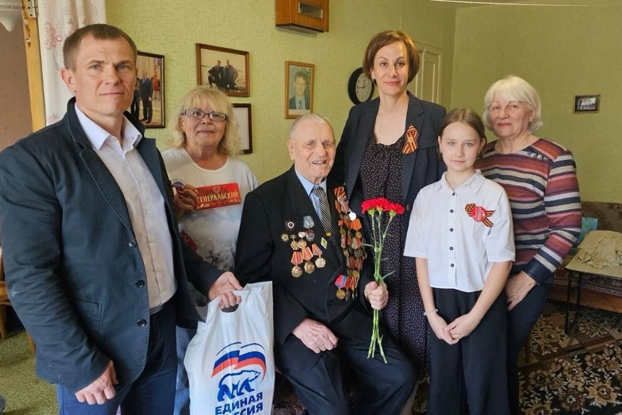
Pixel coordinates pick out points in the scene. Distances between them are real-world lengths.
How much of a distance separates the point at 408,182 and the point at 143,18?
1.69 metres

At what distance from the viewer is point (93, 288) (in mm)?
1201

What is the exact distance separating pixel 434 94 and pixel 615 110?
6.25 feet

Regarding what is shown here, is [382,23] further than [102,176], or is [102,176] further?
[382,23]

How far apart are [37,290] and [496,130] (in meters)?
1.66

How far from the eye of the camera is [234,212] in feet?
6.65

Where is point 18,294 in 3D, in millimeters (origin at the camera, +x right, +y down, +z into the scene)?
(-704, 209, 1114)

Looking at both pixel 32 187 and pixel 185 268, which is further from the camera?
pixel 185 268

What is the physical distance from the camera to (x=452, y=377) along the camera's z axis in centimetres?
180

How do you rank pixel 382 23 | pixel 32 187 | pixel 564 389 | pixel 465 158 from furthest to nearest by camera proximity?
1. pixel 382 23
2. pixel 564 389
3. pixel 465 158
4. pixel 32 187

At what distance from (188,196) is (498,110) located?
1286mm

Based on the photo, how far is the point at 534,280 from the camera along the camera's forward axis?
1777mm

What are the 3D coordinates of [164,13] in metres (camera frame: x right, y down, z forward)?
(-0.82, -1.08, 2.58)

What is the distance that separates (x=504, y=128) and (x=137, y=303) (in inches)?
58.0

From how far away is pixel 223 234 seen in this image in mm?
1983

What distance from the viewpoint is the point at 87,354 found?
1166mm

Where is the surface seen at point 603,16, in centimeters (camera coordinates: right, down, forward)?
(306, -199, 484)

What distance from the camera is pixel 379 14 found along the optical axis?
172 inches

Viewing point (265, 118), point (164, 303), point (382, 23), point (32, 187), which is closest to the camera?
point (32, 187)

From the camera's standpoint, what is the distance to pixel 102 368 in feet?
3.94

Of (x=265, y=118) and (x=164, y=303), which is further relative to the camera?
(x=265, y=118)

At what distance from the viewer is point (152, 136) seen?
2.57 metres

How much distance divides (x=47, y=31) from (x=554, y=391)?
3.25m
